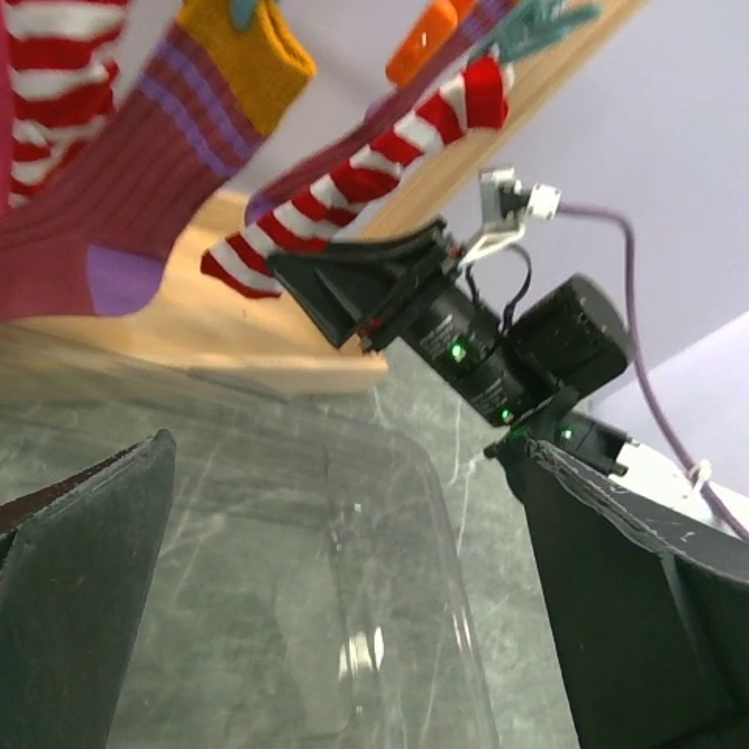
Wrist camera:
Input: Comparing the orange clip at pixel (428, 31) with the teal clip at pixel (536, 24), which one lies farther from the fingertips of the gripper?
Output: teal clip
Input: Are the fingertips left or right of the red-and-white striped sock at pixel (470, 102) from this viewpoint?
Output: left
